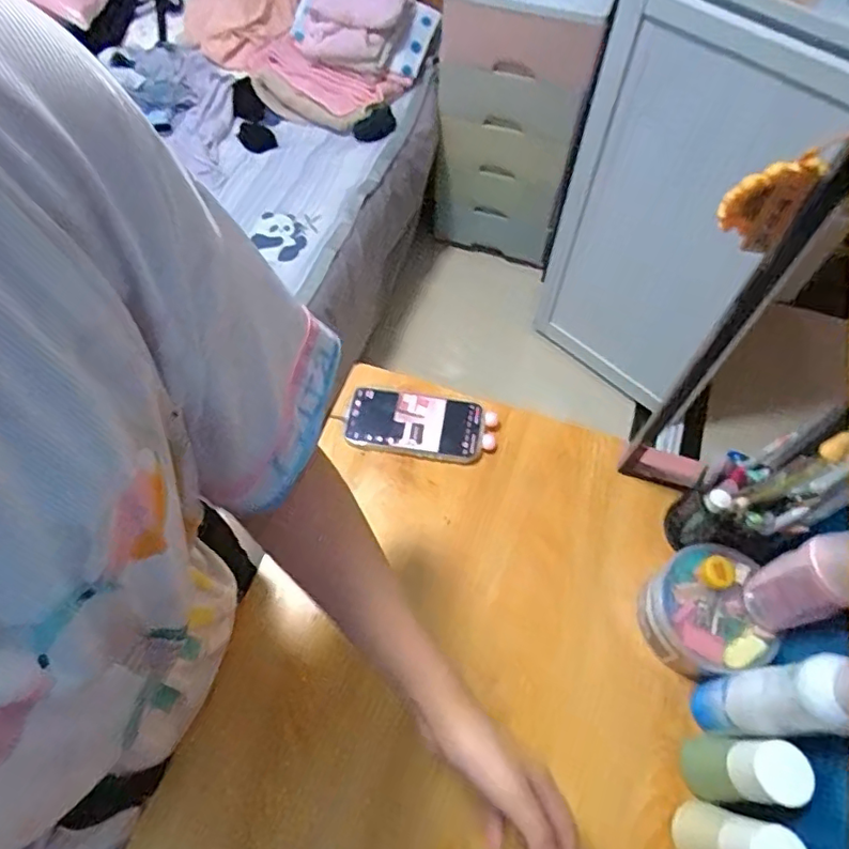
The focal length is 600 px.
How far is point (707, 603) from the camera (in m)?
0.57
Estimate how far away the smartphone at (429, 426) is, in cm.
72.7
